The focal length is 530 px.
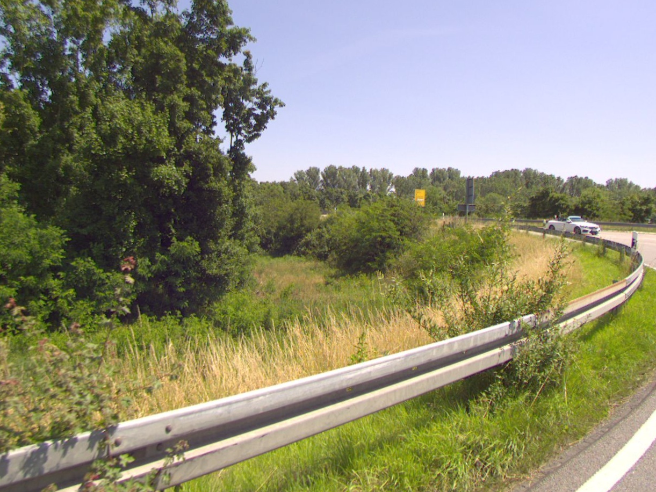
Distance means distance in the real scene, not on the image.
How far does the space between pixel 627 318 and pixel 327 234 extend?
159 ft

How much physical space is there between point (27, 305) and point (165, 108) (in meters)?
9.66

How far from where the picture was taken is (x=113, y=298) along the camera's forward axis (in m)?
27.2

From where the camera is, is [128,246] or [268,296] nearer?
[128,246]

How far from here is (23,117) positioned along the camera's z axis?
24.6m

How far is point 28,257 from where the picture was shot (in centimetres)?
1985

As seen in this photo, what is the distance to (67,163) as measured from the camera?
26310mm

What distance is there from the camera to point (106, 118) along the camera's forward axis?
21738 millimetres

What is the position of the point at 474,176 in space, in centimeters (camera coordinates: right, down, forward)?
(1174, -545, 4464)

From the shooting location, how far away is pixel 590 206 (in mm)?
77252

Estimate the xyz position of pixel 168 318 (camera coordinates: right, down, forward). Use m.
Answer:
(-7.06, 3.12, 23.18)

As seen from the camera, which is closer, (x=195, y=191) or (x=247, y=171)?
(x=195, y=191)

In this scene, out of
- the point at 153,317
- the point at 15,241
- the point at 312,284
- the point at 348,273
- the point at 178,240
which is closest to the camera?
the point at 15,241

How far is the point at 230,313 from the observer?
24.8m

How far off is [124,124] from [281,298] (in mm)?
13754

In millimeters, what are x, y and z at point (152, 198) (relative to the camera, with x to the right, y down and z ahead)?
(-8056, -2082, 23733)

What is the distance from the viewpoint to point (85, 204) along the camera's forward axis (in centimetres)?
2294

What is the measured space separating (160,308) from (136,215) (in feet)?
15.9

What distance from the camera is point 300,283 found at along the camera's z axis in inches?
1637

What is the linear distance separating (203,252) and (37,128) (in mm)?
10751

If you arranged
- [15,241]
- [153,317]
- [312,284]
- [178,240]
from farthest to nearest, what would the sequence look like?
[312,284], [178,240], [153,317], [15,241]

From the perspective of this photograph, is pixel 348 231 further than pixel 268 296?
Yes

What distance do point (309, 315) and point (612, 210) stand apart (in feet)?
172
